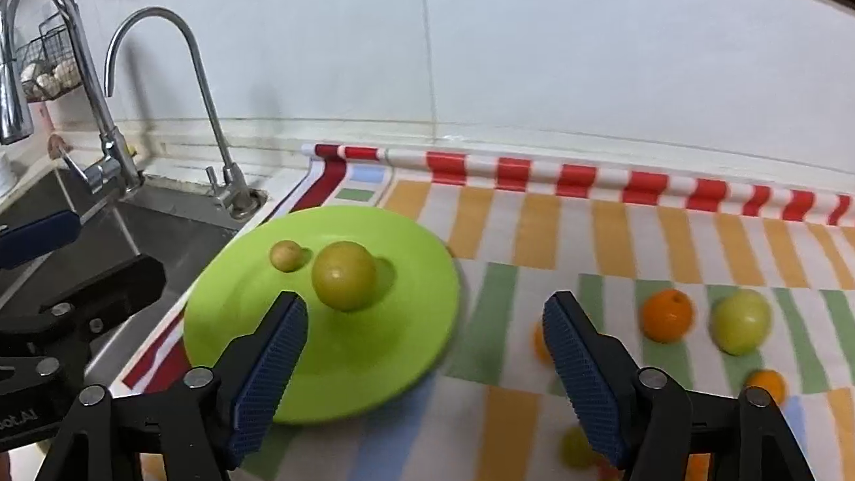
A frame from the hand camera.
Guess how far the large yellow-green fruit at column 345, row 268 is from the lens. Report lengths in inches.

About 10.9 in.

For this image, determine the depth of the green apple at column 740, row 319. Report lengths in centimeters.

About 20.6 cm.

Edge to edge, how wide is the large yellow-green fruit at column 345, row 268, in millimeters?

About 48 mm.

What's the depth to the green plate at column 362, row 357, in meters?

About 0.253 m.

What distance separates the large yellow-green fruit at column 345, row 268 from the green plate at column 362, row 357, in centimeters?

About 6.4 cm.

